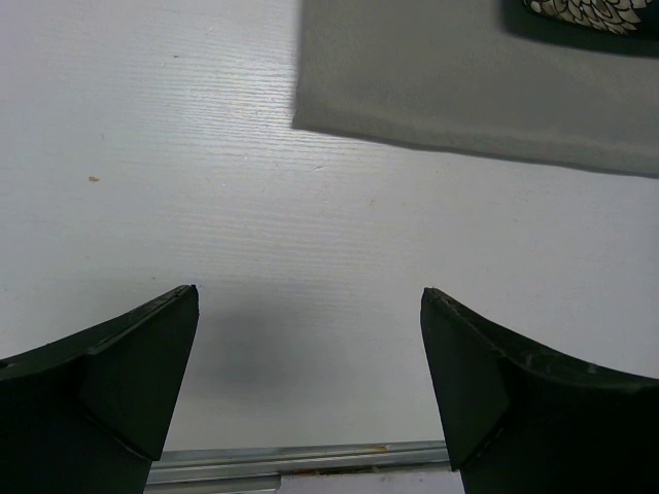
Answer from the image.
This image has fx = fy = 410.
further back: pixel 459,440 or pixel 161,231 ... Pixel 161,231
pixel 229,410 z-depth ... 0.319 m
pixel 266,165 camera distance ... 0.294 m
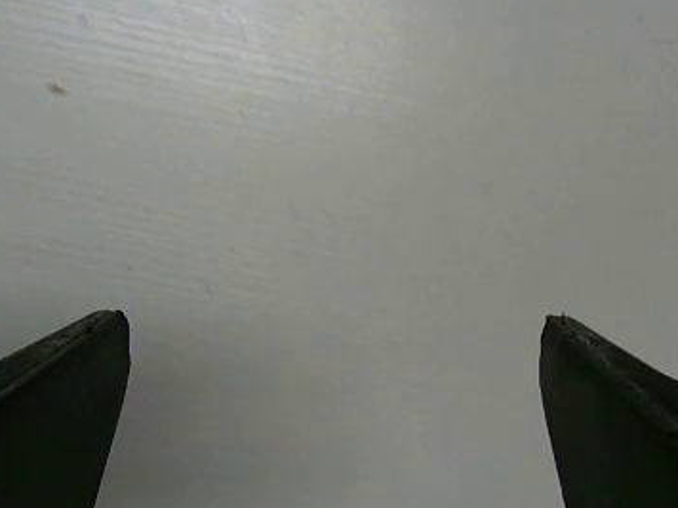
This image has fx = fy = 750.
further back: pixel 642,434 or pixel 526,335 ... Pixel 526,335
pixel 10,335 z-depth ... 0.315 m
pixel 269,134 camera distance ... 0.332 m
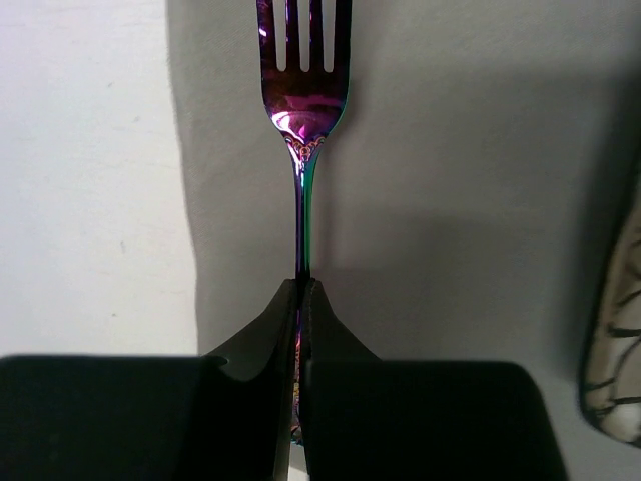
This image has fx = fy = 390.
further back: pixel 573,423 or pixel 79,235 ... Pixel 79,235
pixel 386,78 z-depth ... 0.129 m
pixel 11,295 camera distance ... 0.277 m
